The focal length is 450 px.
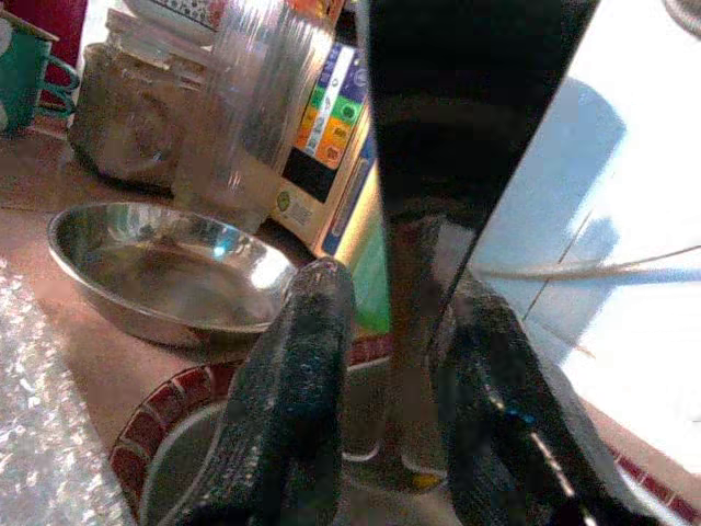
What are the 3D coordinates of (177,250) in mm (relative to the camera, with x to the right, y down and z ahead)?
(-125, -5, 320)

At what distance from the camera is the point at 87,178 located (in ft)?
1.31

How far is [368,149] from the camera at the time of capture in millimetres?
371

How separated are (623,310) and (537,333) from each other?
0.267 feet

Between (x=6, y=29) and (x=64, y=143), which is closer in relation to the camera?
(x=6, y=29)

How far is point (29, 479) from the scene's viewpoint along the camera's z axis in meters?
0.13

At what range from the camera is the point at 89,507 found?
129mm

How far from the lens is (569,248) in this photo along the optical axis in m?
0.43

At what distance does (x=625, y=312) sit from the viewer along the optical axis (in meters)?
0.40

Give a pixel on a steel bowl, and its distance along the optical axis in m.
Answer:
(153, 269), 0.301 m

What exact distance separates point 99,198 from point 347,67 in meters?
0.24

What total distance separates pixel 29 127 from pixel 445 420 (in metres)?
0.54

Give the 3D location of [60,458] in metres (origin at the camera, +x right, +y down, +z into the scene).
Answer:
(-0.092, 0.064, 0.139)

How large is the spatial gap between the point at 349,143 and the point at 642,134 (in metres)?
0.27

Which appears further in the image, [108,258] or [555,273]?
[555,273]

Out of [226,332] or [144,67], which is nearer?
[226,332]

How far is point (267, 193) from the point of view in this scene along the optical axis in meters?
0.43

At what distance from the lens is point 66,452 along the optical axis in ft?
0.47
